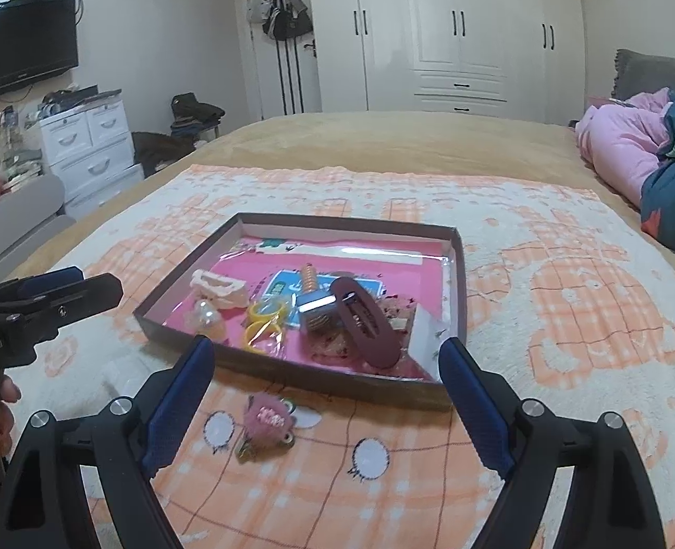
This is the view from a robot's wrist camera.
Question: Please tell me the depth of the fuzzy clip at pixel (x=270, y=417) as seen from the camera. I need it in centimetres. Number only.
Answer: 19

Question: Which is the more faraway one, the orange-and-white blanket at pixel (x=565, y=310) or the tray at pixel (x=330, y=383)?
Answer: orange-and-white blanket

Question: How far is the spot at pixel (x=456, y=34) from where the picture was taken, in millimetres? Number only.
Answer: 1883

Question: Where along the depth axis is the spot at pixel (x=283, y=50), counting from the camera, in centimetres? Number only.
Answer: 267

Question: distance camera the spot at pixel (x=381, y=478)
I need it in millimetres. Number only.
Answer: 179

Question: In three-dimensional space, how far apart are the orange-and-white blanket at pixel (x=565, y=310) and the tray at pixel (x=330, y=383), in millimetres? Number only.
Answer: 258

